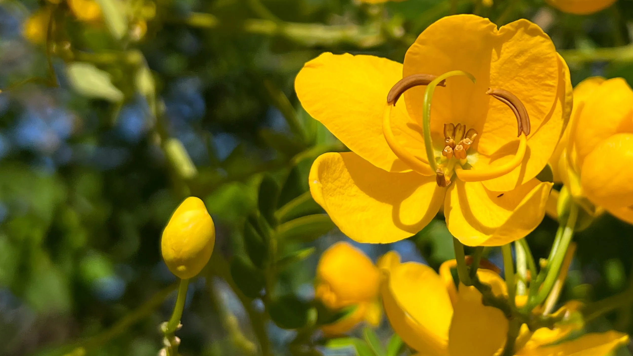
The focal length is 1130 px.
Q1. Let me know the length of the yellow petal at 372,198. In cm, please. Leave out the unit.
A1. 2.0

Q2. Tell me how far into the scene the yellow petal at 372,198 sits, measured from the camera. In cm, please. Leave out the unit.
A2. 17.3

